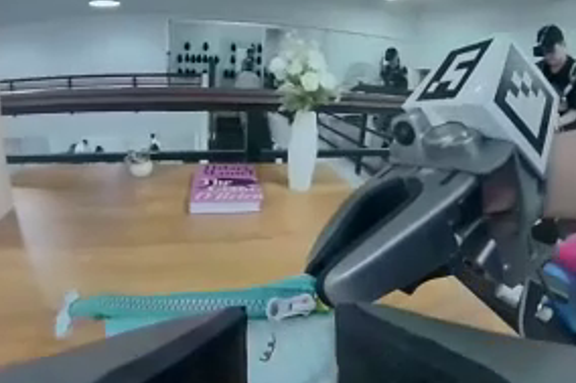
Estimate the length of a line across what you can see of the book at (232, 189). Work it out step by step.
Actual span ≈ 16.5 cm
Endpoints: (191, 189), (262, 189)
Span in the image = 262 − 191 = 71 px
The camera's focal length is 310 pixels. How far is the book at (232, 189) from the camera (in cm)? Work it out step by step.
Distance = focal length × actual span ÷ span in the image = 310 × 16.5 ÷ 71 = 72.0 cm
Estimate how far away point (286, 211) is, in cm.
68.7
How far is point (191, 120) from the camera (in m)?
5.80
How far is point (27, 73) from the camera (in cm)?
509.5
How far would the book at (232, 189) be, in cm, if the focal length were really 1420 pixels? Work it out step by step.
Distance = focal length × actual span ÷ span in the image = 1420 × 16.5 ÷ 71 = 330.0 cm
